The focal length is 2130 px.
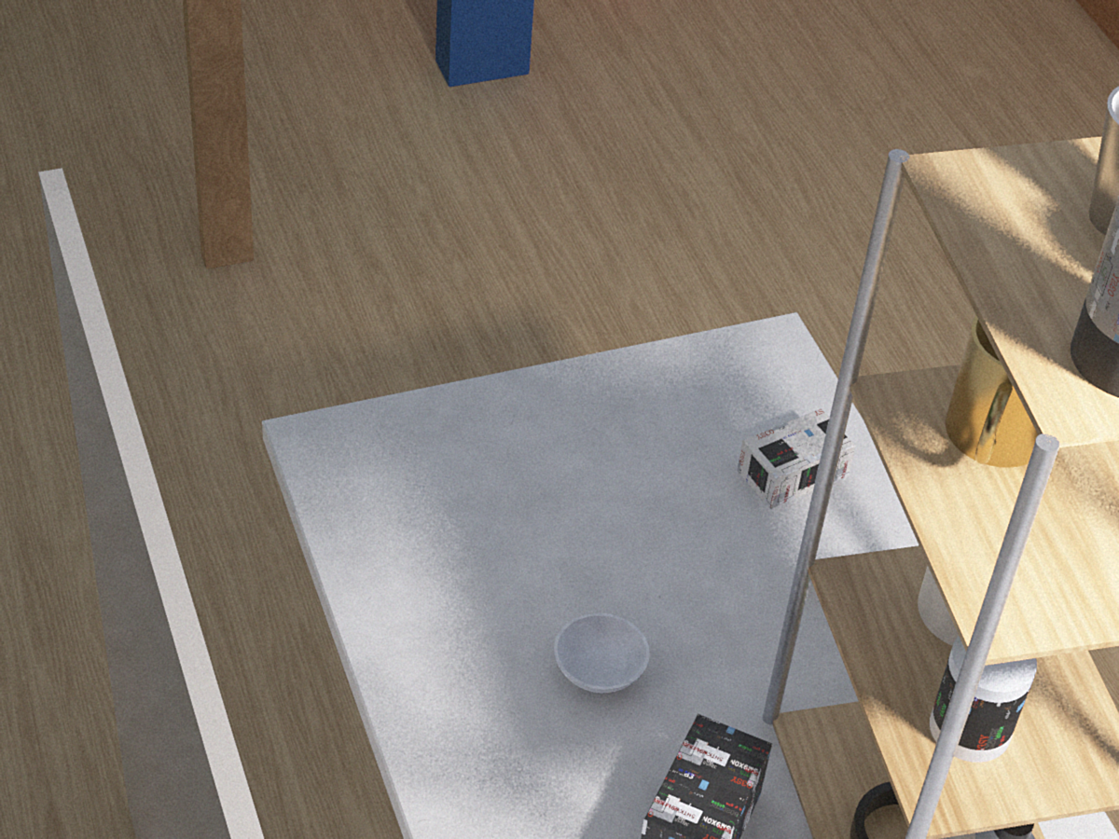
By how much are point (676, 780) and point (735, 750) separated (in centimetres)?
6.0

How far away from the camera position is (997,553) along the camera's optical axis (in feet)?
4.830

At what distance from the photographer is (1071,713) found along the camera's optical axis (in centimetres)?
164.4

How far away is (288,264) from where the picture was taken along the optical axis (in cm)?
317.3

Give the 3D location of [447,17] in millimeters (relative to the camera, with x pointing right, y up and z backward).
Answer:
(-180, 646, -3416)

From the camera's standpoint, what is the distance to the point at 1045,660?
1.679 m

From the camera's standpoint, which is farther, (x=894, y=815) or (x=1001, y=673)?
(x=894, y=815)

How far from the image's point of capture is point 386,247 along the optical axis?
3.214 m

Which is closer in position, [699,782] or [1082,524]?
[1082,524]

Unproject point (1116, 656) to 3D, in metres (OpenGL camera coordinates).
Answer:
(0.721, -0.307, -2.754)

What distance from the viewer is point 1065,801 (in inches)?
62.47

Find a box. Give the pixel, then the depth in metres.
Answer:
[789,459], 2.051 metres

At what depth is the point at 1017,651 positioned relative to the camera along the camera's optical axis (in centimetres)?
141.3

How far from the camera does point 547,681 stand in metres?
1.902

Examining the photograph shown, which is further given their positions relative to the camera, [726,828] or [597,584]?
[597,584]

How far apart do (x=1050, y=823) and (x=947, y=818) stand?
0.301m

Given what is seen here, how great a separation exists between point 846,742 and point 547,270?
1.449 meters

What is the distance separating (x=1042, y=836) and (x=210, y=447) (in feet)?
4.732
